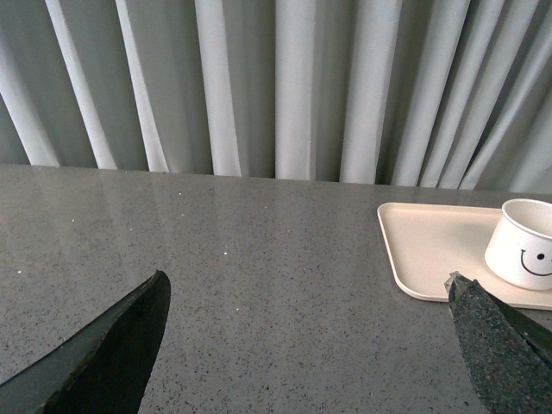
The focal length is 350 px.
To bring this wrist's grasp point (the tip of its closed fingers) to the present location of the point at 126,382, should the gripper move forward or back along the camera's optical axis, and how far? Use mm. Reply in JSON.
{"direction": "back", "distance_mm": 25}

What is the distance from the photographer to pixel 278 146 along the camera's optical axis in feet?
2.223

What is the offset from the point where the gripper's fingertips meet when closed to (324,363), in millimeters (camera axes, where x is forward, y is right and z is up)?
(245, 41, -132)

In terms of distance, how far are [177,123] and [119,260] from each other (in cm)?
30.9

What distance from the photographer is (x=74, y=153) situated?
0.761 metres

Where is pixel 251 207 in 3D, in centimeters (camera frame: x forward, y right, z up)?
(60.9, -4.2, 0.8)

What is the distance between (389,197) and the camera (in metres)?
0.643

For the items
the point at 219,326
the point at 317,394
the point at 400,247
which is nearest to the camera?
the point at 317,394

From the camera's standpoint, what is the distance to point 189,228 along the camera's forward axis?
55.0 cm

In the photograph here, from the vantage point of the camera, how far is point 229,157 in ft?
2.262

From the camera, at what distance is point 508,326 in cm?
7.6

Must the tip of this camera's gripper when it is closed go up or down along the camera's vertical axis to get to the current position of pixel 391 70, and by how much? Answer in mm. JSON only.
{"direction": "up", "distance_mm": 255}

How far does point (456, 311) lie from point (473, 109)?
60.2 cm

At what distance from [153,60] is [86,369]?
61.9 cm

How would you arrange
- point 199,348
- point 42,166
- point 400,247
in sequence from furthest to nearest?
point 42,166 → point 400,247 → point 199,348

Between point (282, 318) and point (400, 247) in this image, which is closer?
point (282, 318)

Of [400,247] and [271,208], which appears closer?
[400,247]

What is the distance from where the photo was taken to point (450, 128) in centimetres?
60.2

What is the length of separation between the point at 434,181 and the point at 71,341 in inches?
27.91

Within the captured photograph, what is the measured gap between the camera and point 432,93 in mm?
574

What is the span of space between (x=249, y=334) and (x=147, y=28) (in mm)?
500

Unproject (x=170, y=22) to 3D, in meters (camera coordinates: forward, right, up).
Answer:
(0.573, -0.176, 0.318)

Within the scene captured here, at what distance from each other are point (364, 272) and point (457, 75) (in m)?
0.362

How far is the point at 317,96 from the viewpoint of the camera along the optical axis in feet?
1.977

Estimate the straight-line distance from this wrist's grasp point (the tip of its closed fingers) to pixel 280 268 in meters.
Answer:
0.371

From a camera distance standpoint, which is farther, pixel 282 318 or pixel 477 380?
pixel 282 318

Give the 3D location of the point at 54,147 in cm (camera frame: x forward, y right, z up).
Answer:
(73.3, -47.4, 13.8)
